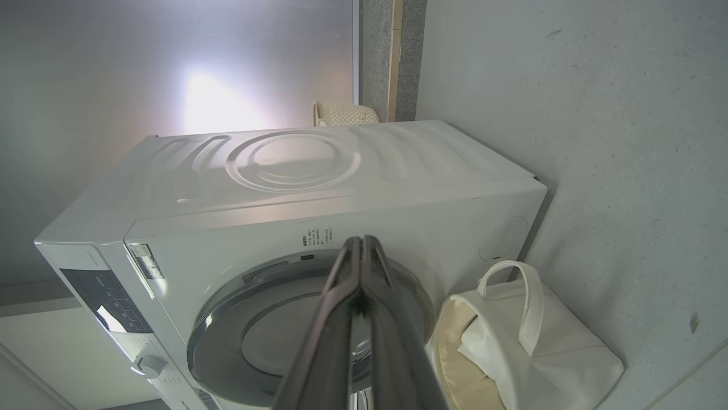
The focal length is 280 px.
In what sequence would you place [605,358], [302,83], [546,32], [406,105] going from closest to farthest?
1. [605,358]
2. [546,32]
3. [406,105]
4. [302,83]

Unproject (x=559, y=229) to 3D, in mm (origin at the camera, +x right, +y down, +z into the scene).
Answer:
(357, 51, 498)

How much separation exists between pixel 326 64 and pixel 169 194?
2.826ft

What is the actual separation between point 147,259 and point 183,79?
913mm

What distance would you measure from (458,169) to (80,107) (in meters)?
1.313

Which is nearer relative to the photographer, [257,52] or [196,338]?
[196,338]

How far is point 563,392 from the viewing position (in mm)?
381

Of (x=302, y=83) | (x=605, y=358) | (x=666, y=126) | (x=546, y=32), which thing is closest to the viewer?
(x=666, y=126)

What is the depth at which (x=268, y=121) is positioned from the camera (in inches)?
45.31

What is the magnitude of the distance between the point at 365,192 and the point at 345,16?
2.947 ft

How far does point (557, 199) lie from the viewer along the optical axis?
0.496 meters

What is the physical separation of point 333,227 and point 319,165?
0.172 metres

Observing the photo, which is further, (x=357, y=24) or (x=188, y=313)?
(x=357, y=24)

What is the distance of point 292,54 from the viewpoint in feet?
3.479

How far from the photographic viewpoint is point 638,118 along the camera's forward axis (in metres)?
0.367

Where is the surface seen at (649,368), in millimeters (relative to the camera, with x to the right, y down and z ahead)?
(418, 243, 378)

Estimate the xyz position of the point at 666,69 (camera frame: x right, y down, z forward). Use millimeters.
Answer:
(385, -168, 330)

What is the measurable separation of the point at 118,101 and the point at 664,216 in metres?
1.499

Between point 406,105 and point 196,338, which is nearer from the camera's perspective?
point 196,338

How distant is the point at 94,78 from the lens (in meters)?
0.941

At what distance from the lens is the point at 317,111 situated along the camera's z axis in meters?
0.948

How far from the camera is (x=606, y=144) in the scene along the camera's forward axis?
0.411 m

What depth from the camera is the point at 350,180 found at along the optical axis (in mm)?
491
